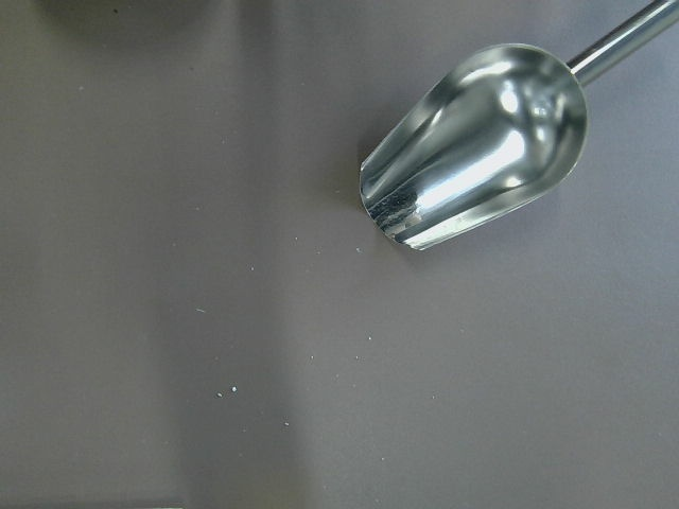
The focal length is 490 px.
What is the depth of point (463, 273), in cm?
34.5
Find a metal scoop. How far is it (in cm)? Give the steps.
Location: (493, 137)
Endpoints: (481, 51), (570, 170)
Span in pixels = √((570 − 481)² + (170 − 51)²) = 149 px
Actual span ≈ 9.4 cm
Distance from the camera = focal length × actual span ÷ span in pixels = 490 × 9.4 ÷ 149 = 30.9 cm
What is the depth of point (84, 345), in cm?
34.7
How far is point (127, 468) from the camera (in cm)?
35.1
